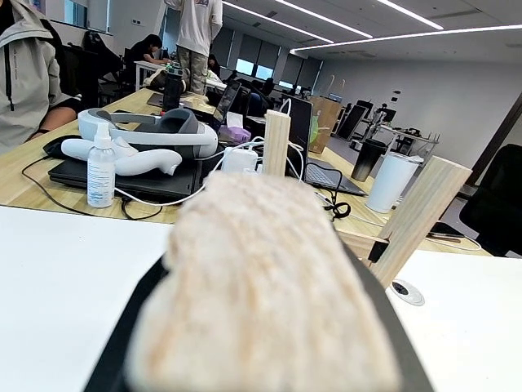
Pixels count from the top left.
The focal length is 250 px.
How much length does the spray bottle have in centimeters? 13.2cm
What depth would a depth sensor at the camera report for the spray bottle in centimeters? 38.2cm
